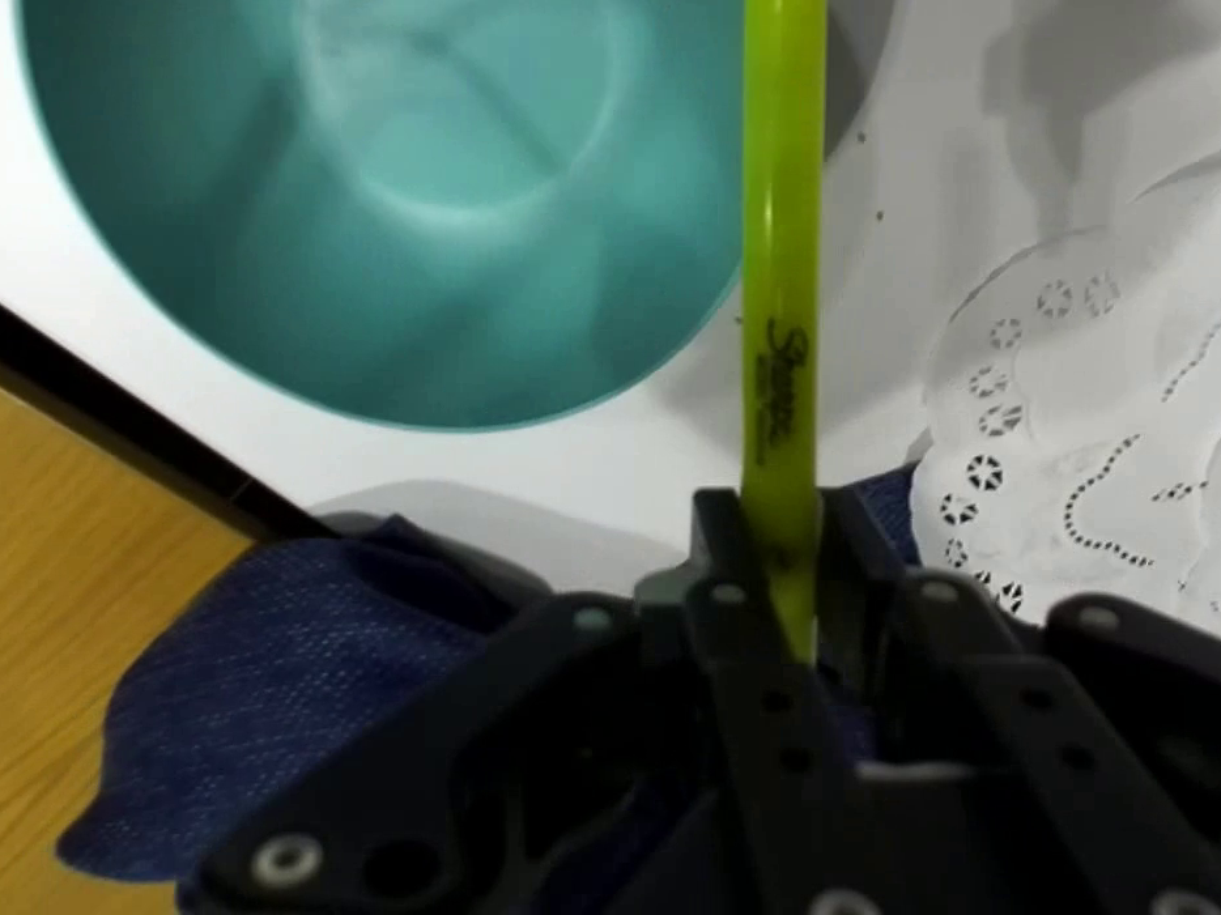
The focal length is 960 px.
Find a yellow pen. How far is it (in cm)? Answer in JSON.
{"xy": [785, 195], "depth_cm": 14.5}
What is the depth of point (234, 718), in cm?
34.1
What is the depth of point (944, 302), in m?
0.332
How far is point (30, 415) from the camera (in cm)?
36.0
